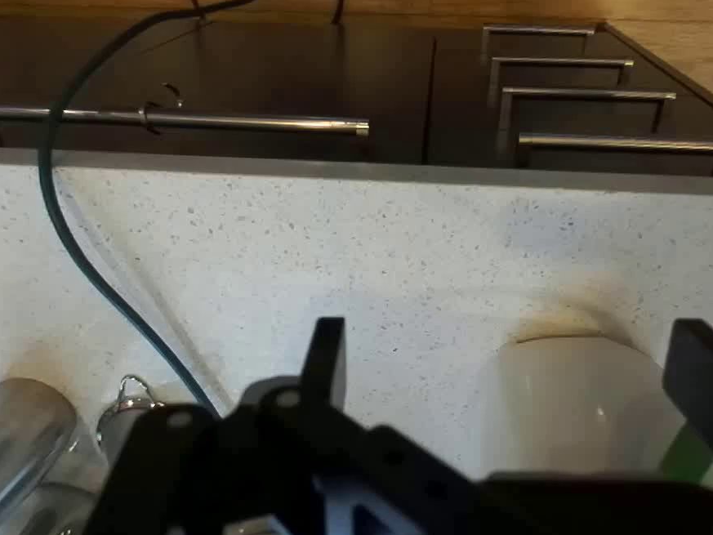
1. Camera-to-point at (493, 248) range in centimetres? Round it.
approximately 43 cm
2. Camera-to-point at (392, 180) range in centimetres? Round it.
approximately 42 cm
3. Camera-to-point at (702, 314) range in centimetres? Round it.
approximately 44 cm
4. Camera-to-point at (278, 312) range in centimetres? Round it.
approximately 49 cm
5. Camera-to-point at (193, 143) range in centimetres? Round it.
approximately 50 cm
